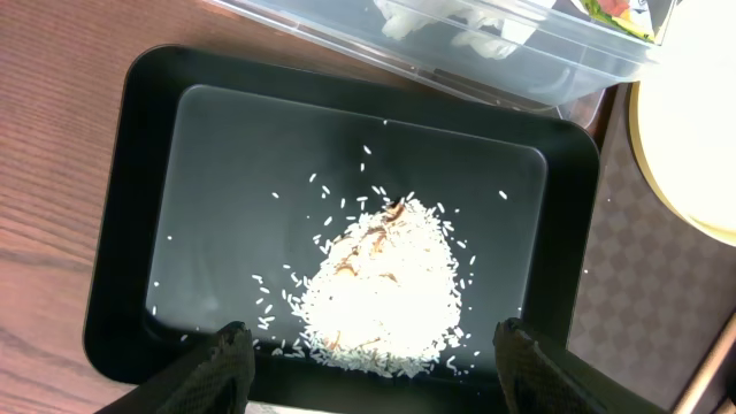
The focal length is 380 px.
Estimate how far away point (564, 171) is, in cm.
24.2
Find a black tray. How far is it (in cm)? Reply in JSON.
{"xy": [236, 125], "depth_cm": 24.0}
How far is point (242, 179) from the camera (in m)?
0.24
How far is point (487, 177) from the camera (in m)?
0.25
